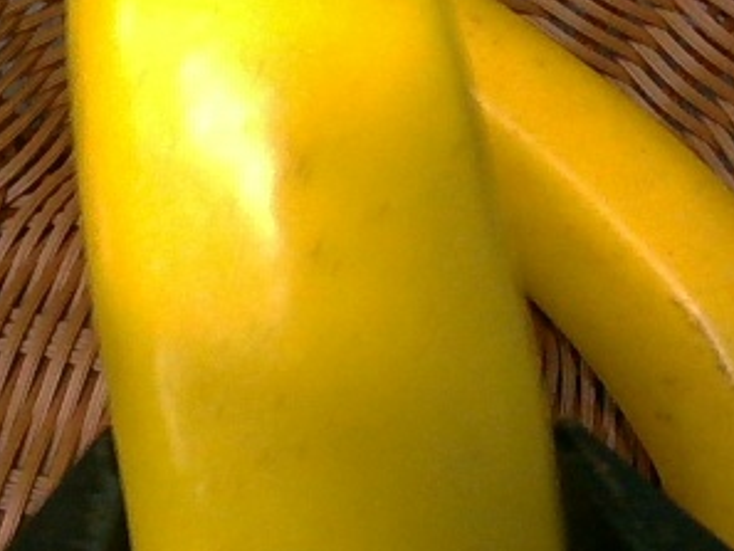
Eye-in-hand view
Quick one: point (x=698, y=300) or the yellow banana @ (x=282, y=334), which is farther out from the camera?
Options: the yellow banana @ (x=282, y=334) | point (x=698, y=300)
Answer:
point (x=698, y=300)
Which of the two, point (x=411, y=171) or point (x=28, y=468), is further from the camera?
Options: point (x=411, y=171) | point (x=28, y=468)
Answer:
point (x=28, y=468)
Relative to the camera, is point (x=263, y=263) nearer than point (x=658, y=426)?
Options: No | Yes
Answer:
Yes
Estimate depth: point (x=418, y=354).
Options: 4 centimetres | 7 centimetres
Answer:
7 centimetres
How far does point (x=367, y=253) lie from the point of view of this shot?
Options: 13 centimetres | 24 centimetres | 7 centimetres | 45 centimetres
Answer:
7 centimetres
